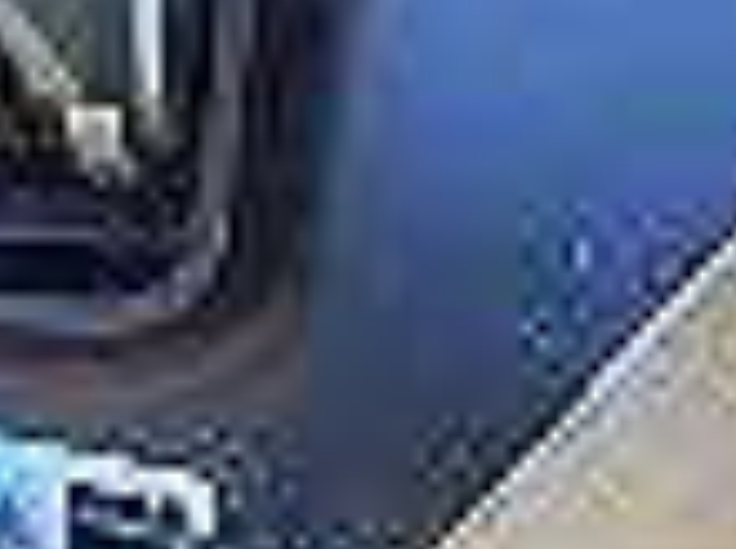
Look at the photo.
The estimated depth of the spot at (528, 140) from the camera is 38 cm.
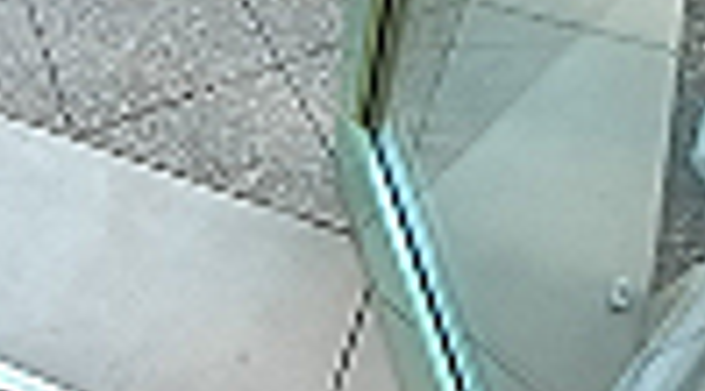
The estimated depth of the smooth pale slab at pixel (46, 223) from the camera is 129 cm.
